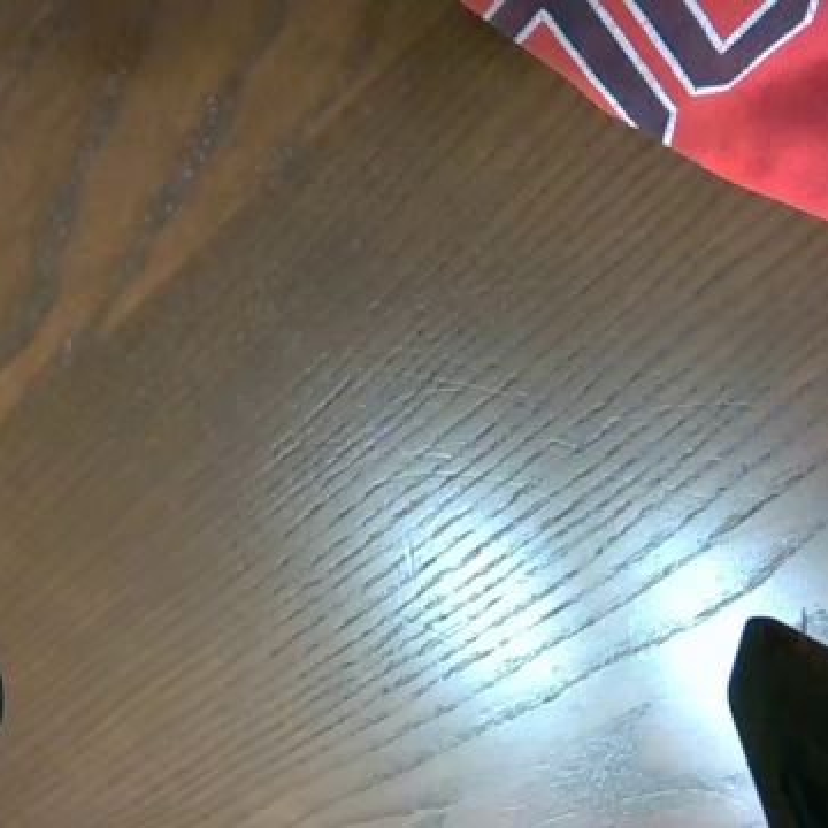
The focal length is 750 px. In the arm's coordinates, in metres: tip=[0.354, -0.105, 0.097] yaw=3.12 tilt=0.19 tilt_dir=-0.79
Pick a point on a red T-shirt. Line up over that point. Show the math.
Red T-shirt: at (771, 83)
Where the gripper would land: (416, 422)
Error right in the picture ≈ 0.072 m
Error up in the picture ≈ 0.083 m
Picture right, in the arm's axes = (cos(yaw), sin(yaw)) = (cos(3.12), sin(3.12)) = (-1.000, 0.022)
Picture up, in the arm's axes = (-sin(yaw), cos(yaw)) = (-0.022, -1.000)
Move = error right × picture right + error up × picture up = 0.072 × (-1.000, 0.022) + 0.083 × (-0.022, -1.000) = (-0.074, -0.081) m
Goal = tip + move = (0.354, -0.105) + (-0.074, -0.081) = (0.280, -0.186) m
Length of the move = √((-0.074)² + (-0.081)²) = 0.110 m
Lined up before the move (within 0.02 m)? 0.110 ≥ 0.02, so no
